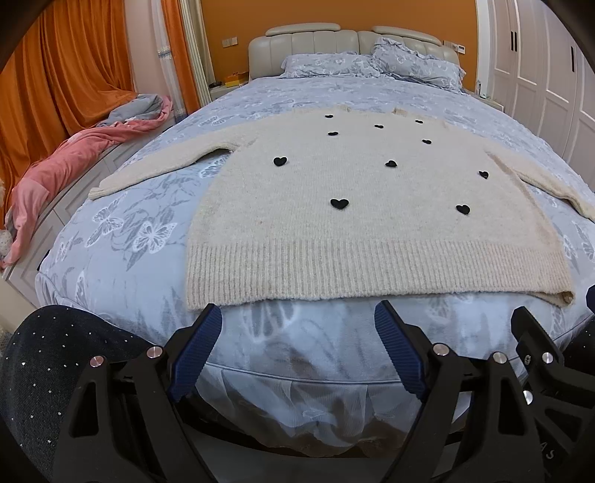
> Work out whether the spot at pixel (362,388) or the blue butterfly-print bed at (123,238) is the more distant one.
the blue butterfly-print bed at (123,238)
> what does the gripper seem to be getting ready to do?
it looks like it's about to fold or pick up a sweater that's been laid out flat.
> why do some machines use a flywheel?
a flywheel stores spinning energy so the machine keeps running smoothly.
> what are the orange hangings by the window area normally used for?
blocking light and giving privacy
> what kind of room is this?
a bedroom
